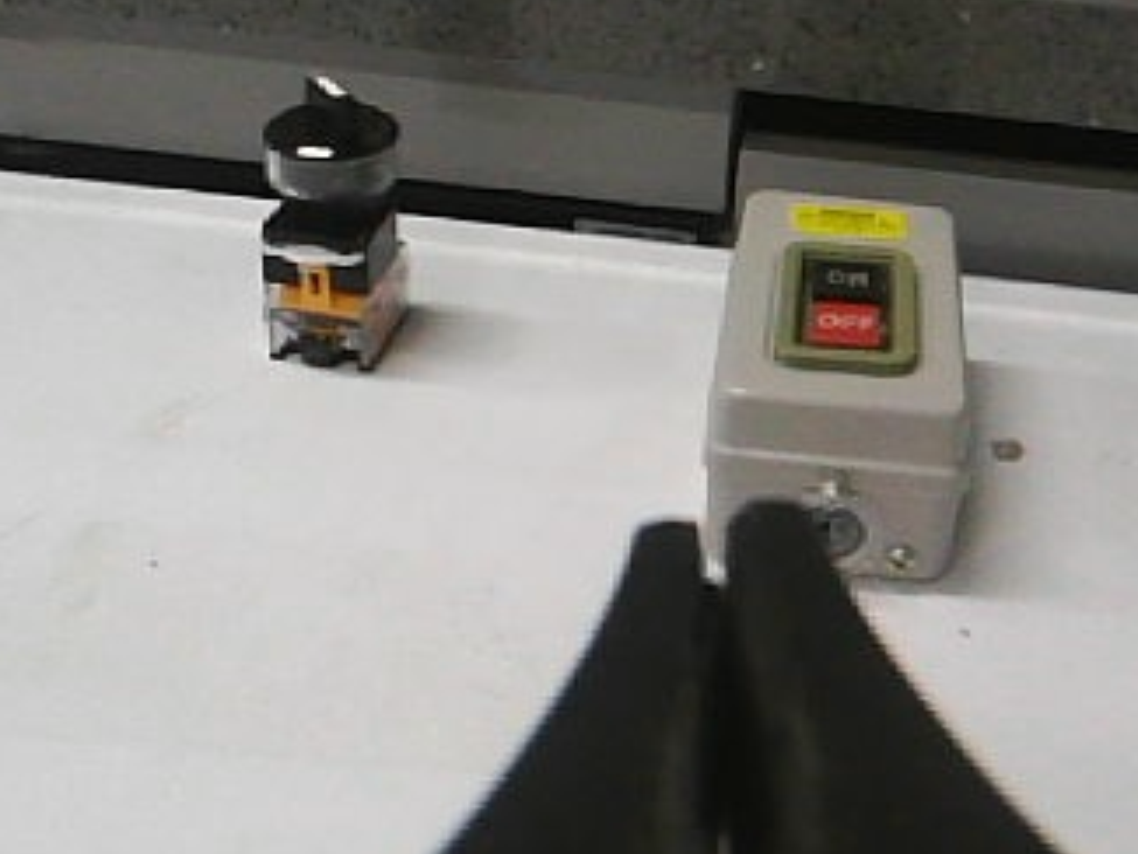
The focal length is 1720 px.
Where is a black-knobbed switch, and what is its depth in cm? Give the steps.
Location: (330, 225)
Opposite edges: (325, 78), (337, 364)
Size in pixels = √((337 − 325)² + (364 − 78)²) = 286 px
Real size ≈ 7.7 cm
Distance from the camera = focal length × real size / size in pixels = 1720 × 7.7 / 286 = 46.3 cm
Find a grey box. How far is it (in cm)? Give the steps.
Location: (835, 386)
Opposite edges: (712, 379), (970, 394)
Size in pixels = √((970 − 712)² + (394 − 379)²) = 258 px
Real size ≈ 5.7 cm
Distance from the camera = focal length × real size / size in pixels = 1720 × 5.7 / 258 = 38.0 cm
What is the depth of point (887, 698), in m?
0.087
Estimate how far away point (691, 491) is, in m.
0.427
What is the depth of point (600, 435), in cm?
44.6
